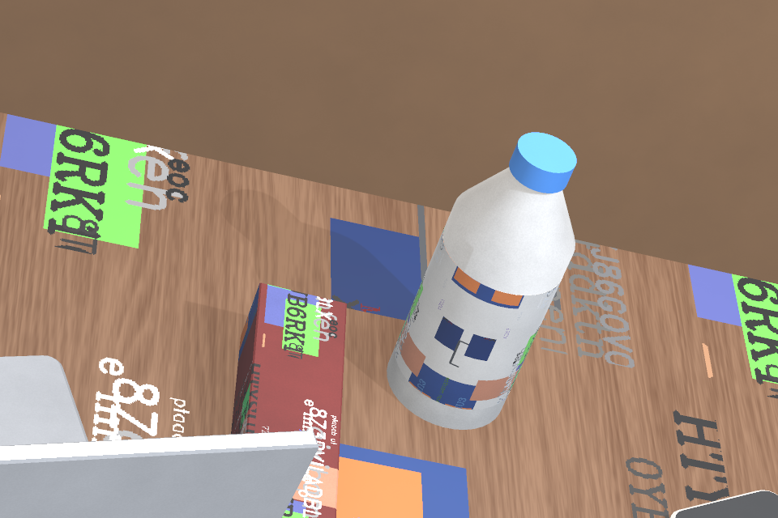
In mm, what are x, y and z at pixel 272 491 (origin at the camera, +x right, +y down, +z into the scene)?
(-44, 89, 935)

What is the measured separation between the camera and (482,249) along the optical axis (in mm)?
1184

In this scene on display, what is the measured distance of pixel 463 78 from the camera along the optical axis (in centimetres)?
138.8

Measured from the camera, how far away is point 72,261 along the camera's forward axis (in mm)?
1261

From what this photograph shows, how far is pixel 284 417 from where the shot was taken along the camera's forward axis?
1160 millimetres

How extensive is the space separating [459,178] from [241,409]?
30.2 centimetres

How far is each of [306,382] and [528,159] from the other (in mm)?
151

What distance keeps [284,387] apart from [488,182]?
0.463ft

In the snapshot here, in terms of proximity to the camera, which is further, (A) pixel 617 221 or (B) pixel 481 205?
(A) pixel 617 221

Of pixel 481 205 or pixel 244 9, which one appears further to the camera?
pixel 244 9

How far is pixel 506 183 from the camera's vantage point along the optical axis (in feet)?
3.881

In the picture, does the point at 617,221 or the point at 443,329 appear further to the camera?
the point at 617,221

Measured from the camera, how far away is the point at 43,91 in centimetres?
138.7

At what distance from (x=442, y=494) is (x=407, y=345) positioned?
8.1cm

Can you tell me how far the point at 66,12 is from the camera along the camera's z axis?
53.23 inches

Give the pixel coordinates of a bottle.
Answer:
[487, 289]

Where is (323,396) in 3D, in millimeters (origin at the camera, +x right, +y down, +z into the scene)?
(-31, 66, 1179)

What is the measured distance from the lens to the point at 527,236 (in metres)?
1.181
